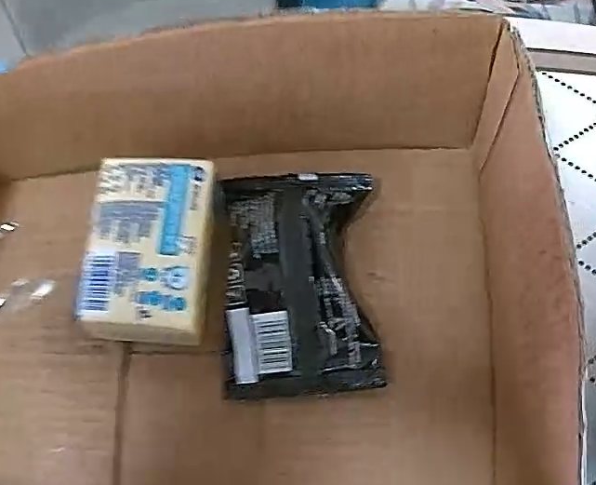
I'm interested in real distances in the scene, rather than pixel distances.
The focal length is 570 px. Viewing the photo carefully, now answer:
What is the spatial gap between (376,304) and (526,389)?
98mm

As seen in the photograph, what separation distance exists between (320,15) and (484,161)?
4.67 inches

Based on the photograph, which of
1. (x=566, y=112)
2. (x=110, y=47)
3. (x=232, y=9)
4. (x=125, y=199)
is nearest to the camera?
(x=110, y=47)

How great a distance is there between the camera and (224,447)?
0.920 feet

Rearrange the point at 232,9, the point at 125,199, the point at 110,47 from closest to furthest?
the point at 110,47, the point at 125,199, the point at 232,9

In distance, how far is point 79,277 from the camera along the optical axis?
327mm

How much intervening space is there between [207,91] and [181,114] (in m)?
0.025

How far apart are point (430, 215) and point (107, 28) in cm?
65.9

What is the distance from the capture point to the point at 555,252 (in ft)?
0.649

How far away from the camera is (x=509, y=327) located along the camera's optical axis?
0.250 m

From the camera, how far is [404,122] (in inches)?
12.13

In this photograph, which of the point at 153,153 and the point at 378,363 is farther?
the point at 153,153

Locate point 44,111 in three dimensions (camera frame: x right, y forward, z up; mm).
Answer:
(-142, 298, 79)

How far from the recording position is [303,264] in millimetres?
288

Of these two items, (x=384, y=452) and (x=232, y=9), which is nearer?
(x=384, y=452)

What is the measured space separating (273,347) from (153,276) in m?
0.070

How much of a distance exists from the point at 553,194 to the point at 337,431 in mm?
157

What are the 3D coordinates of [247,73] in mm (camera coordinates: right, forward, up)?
(-25, 279, 86)

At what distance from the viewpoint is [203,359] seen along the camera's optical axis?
300mm

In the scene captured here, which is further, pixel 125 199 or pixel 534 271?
pixel 125 199

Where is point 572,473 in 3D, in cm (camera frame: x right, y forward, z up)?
(9.2, 16.3, -7.3)

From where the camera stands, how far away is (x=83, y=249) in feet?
1.094

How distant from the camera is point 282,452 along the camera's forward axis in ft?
0.905
